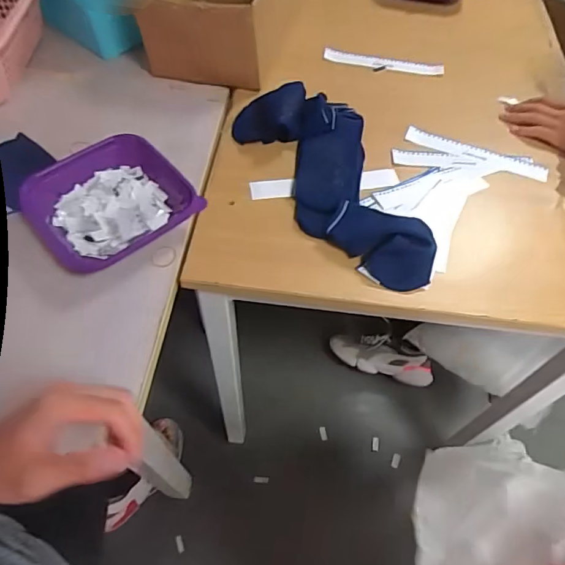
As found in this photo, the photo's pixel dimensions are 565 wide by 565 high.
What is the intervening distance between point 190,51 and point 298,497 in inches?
40.40

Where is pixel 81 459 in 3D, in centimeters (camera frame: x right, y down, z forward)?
(-13.7, 12.1, 31.9)

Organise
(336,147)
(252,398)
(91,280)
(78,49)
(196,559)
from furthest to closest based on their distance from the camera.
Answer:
(252,398) → (196,559) → (78,49) → (336,147) → (91,280)

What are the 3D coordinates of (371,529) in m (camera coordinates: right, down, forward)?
(0.213, 0.589, 1.116)

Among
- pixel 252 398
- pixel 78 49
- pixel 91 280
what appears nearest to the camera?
pixel 91 280

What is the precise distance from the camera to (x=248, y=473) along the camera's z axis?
120.7 centimetres

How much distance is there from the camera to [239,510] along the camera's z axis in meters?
1.163

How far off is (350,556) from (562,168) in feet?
3.057

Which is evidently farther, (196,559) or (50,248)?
(196,559)

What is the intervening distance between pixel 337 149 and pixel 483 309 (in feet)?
1.025

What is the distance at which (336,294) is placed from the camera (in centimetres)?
57.5

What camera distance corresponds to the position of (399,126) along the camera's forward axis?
2.646 ft

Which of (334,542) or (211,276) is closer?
(211,276)

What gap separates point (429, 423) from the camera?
1.223 meters

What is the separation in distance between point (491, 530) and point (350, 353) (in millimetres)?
882

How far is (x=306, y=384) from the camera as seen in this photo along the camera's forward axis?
4.336ft

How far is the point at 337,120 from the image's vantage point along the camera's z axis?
0.725 metres

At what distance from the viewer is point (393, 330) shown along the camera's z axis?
1290 millimetres

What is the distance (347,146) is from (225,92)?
246mm

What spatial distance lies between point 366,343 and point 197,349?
473 mm

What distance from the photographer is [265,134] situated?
2.383ft

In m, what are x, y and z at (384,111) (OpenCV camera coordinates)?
(0.179, -0.301, 0.824)

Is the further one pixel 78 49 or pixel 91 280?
pixel 78 49
